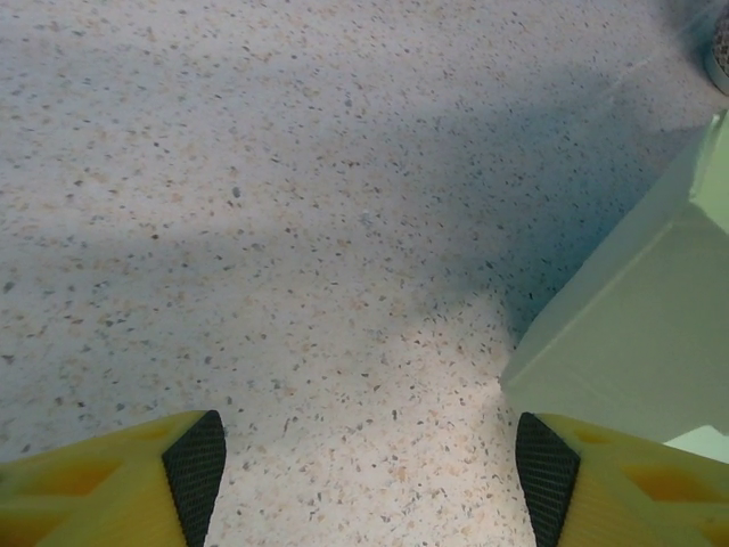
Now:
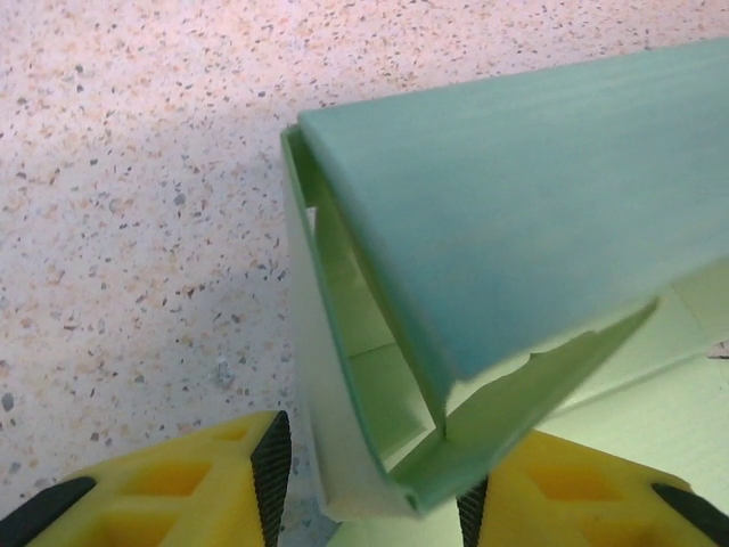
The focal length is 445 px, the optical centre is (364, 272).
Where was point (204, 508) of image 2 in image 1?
on the gripper
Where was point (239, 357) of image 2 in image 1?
[377, 213]
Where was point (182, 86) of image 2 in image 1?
[355, 24]
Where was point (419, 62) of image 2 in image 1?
[509, 66]
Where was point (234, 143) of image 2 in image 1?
[386, 77]
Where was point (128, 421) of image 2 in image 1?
[308, 227]
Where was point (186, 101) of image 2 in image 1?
[357, 37]
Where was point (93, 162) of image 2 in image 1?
[294, 57]
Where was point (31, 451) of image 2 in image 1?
[250, 226]
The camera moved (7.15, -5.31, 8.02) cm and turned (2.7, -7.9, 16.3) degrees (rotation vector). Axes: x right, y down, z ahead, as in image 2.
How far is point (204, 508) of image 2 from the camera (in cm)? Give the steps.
Match in image 1: it moves with the camera, so can't triangulate
Depth ≈ 5.6 cm
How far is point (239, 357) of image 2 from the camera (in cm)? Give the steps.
Match in image 1: (377, 213)
Lens distortion: small
Corrected for the turn = (377, 213) rotated by (-2.7, 7.9, -16.3) degrees = (424, 223)
Shift in x = 424 − 239 = 185 px
Pixels from centre = 424 − 364 = 60 px
Depth = (focal length × move right − pixels from centre × move ahead) ÷ shift = (445 × 7.15 − 60 × 8.02) ÷ 185 = (3181.75 − 481.2) ÷ 185 = 2700.55 ÷ 185 = 14.6 cm
